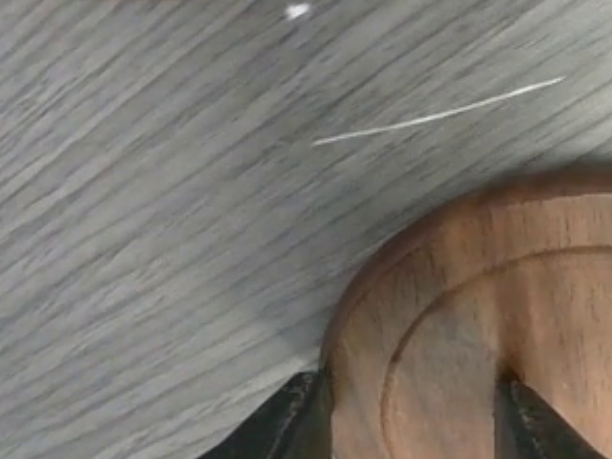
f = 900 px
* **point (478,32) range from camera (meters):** 0.121
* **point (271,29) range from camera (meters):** 0.126
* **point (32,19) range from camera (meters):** 0.131
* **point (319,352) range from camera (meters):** 0.153
